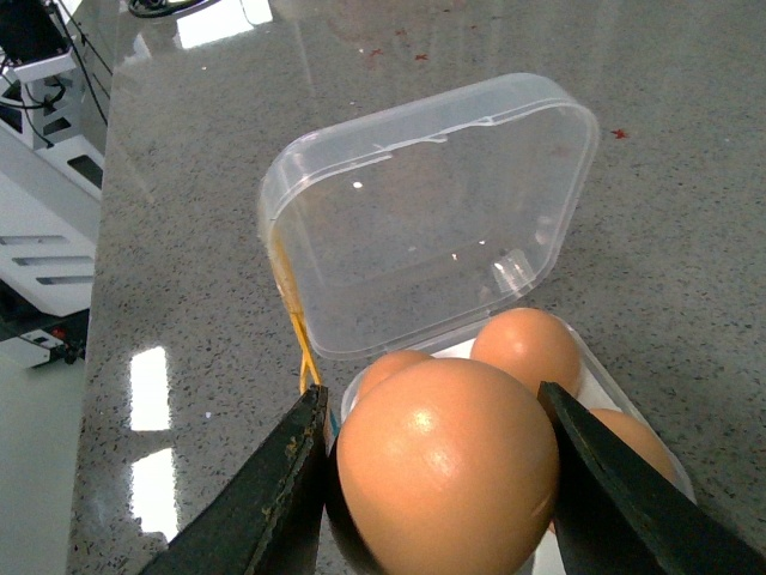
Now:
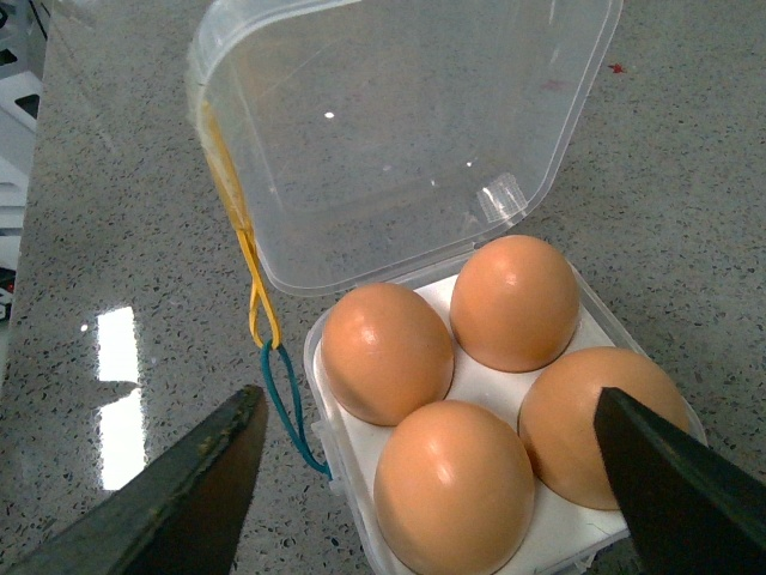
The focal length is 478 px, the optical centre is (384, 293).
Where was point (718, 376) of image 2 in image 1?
[718, 428]
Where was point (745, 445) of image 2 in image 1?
[743, 493]
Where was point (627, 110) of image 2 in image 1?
[630, 174]
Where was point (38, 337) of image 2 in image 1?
[108, 394]
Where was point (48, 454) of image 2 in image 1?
[120, 500]
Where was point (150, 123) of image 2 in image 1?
[198, 196]
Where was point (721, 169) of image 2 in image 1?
[718, 229]
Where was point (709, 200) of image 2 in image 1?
[707, 259]
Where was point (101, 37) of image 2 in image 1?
[154, 117]
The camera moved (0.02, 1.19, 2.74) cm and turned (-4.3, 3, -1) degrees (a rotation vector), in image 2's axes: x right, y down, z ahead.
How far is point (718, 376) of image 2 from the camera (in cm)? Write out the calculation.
Match in image 1: (718, 428)
Lens distortion: small
With the camera's turn undone = (718, 428) rotated by (4.3, -3, 1) degrees = (675, 391)
Parallax in x = 675 - 718 = -43 px
Pixels from centre = 675 - 384 = 291 px
Depth = (focal length * move right - pixels from centre * move ahead) / parallax = (478 * 0.02 - 291 * 2.74) / (-43) = (9.56 - 797.34) / (-43) = -787.78 / (-43) = 18.3 cm
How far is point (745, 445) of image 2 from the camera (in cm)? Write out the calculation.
Match in image 1: (743, 493)
Lens distortion: small
With the camera's turn undone = (743, 493) rotated by (4.3, -3, 1) degrees = (693, 451)
Parallax in x = 693 - 745 = -52 px
Pixels from centre = 693 - 384 = 309 px
Depth = (focal length * move right - pixels from centre * move ahead) / parallax = (478 * 0.02 - 309 * 2.74) / (-52) = (9.56 - 846.66) / (-52) = -837.1 / (-52) = 16.1 cm
